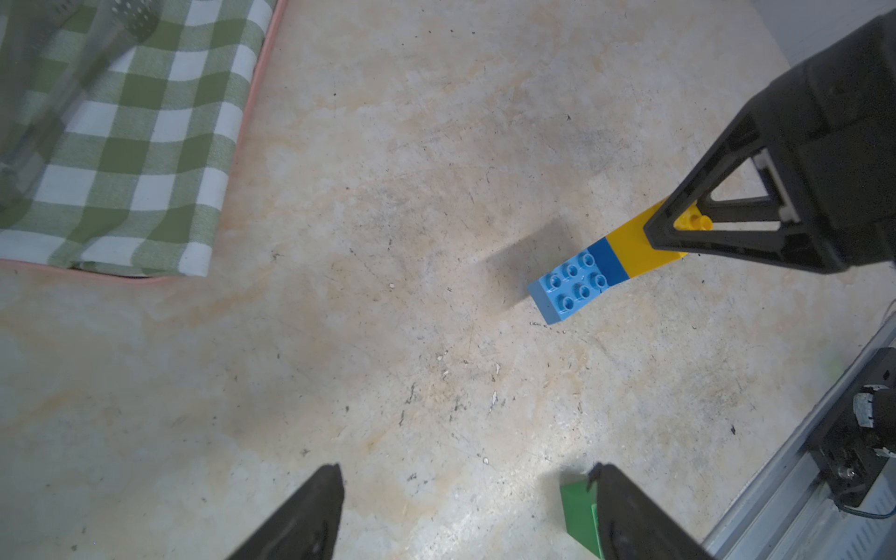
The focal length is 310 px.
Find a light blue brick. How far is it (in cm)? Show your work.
Position in the image: (561, 292)
Edges: (538, 307), (599, 269)
Apparent size = sqrt((599 - 538)^2 + (307 - 269)^2) = 72 px
Physical size ≈ 5.1 cm
Depth = focal length * physical size / apparent size = 310 * 5.1 / 72 = 22.0 cm
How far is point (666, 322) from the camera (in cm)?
30.1
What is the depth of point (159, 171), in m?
0.203
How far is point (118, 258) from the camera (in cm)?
17.6
